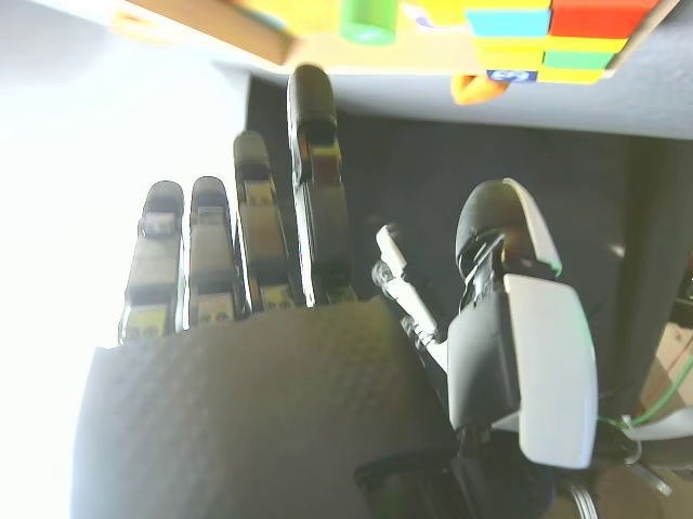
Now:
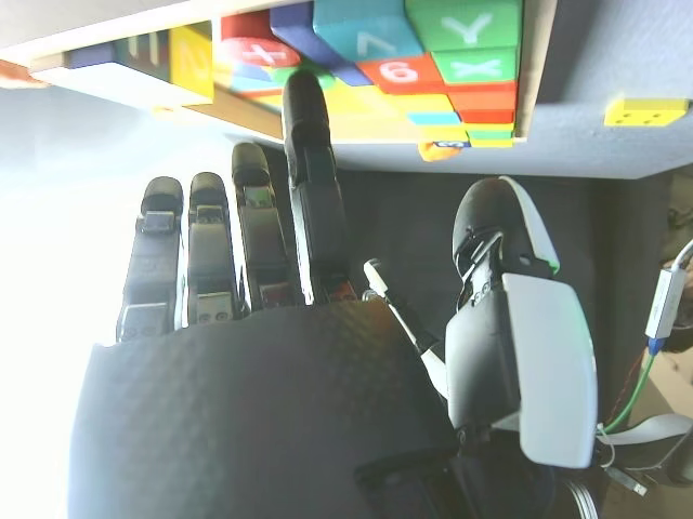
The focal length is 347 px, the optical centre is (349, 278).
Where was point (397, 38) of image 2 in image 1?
out of view
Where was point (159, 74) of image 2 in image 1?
out of view
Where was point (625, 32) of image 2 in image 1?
out of view
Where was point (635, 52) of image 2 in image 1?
out of view
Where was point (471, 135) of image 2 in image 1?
[548, 60]
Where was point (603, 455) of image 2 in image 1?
[629, 452]
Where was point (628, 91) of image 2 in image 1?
out of view
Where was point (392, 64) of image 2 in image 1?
out of view
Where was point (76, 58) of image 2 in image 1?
out of view
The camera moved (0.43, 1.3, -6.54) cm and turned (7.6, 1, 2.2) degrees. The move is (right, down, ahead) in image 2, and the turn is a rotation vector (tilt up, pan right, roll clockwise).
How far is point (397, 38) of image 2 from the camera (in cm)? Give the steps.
Match in image 1: out of view, so can't triangulate
Depth by eye ~ 10.9 cm
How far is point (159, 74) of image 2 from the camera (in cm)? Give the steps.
Match in image 1: out of view, so can't triangulate
Depth by eye ~ 16.8 cm
